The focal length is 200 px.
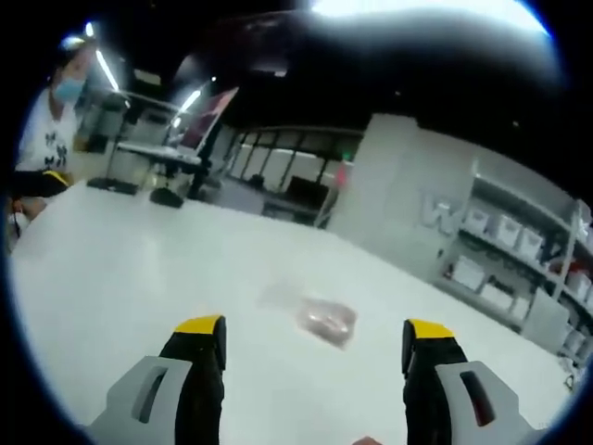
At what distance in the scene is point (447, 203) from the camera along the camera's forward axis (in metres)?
2.18

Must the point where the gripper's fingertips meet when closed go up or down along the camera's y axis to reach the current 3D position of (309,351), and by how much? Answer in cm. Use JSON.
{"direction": "down", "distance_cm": 7.3}

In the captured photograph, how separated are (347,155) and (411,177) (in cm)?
148.5

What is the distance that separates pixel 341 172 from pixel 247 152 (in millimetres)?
3175

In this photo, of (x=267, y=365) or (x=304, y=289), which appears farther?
(x=304, y=289)

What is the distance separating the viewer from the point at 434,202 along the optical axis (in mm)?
2300

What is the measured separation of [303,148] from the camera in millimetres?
4137

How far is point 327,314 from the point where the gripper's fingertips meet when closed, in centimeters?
13.3

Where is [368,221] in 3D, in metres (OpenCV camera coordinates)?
(0.888, -0.130, 2.766)

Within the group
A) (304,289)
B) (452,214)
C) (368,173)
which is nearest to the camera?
(304,289)

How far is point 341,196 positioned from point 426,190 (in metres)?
1.31

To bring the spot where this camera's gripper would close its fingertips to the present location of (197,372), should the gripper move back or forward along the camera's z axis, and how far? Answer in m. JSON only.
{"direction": "back", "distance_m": 0.079}

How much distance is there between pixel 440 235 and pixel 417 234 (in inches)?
13.41

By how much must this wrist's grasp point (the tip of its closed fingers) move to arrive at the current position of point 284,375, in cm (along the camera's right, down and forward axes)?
(-3.1, 7.2, 0.9)

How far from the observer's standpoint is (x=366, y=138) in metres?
2.85

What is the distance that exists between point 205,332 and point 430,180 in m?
3.00

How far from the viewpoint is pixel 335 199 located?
3041 mm

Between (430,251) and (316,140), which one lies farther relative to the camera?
(316,140)

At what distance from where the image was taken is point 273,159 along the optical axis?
14.886 ft

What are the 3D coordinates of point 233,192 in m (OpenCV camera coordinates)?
(-0.928, -0.477, 2.336)

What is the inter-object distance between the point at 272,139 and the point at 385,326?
200.16 inches

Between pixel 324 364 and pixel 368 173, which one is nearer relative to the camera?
pixel 324 364

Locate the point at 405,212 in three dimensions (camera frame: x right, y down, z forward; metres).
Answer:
(1.380, -0.243, 2.520)

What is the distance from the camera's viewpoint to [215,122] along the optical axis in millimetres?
452

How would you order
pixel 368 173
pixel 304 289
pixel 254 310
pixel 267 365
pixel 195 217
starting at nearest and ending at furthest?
pixel 267 365, pixel 254 310, pixel 304 289, pixel 195 217, pixel 368 173

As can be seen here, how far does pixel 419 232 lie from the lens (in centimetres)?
238.0

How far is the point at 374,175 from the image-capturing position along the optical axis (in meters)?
2.75
